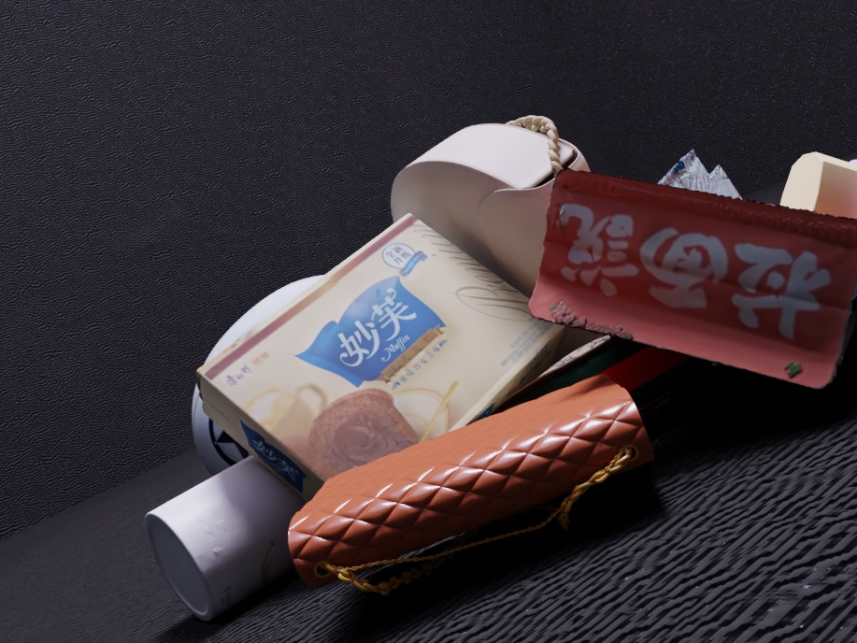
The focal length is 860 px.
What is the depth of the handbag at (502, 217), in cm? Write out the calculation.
Opposite edges: (393, 180), (541, 265)
Actual size ≈ 13.6 cm
Size in pixels = sqrt((541 - 393)^2 + (265 - 180)^2) = 171 px
Distance from the camera = focal length * actual size / size in pixels = 860 * 13.6 / 171 = 68.4 cm
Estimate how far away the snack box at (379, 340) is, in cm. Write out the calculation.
Opposite edges: (253, 456), (497, 277)
Actual size ≈ 20.9 cm
Size in pixels = sqrt((497 - 253)^2 + (456 - 277)^2) = 303 px
Distance from the camera = focal length * actual size / size in pixels = 860 * 20.9 / 303 = 59.3 cm
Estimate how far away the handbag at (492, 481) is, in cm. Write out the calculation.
Opposite edges: (289, 550), (642, 418)
Actual size ≈ 19.4 cm
Size in pixels = sqrt((642 - 289)^2 + (550 - 418)^2) = 377 px
Distance from the camera = focal length * actual size / size in pixels = 860 * 19.4 / 377 = 44.3 cm
